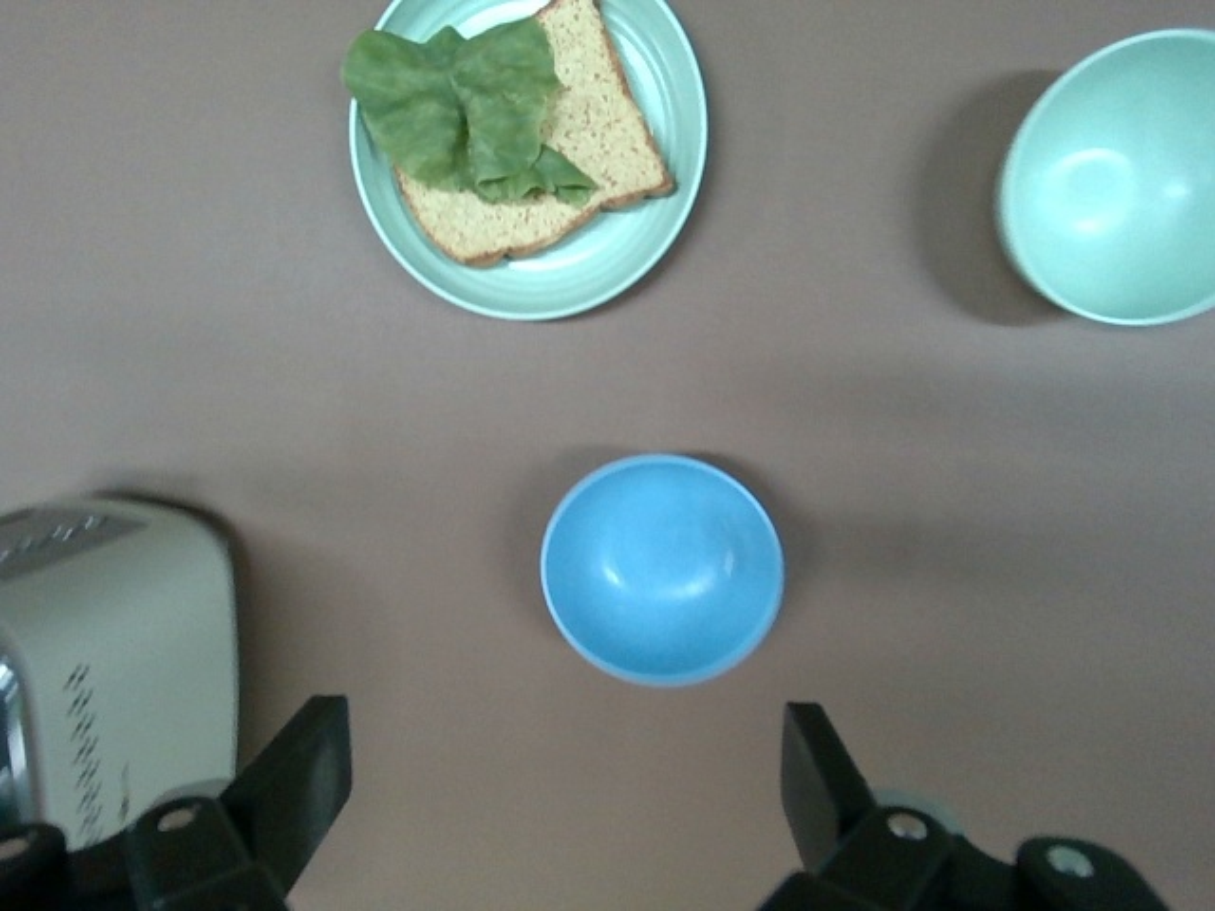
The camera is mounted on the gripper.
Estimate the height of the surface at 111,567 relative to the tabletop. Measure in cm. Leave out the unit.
9.8

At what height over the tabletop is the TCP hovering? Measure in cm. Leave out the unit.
30.1

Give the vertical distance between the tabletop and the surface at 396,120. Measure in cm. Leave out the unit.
3.5

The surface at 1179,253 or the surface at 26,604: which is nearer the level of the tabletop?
surface at 1179,253

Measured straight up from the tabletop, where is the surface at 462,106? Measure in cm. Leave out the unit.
4.0

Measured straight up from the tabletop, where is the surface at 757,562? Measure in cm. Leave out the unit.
2.8

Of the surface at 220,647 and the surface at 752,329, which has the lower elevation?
surface at 752,329

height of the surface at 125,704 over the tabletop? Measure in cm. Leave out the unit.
11.7

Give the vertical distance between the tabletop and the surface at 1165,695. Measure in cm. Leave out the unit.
0.0

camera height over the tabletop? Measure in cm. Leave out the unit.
44.9

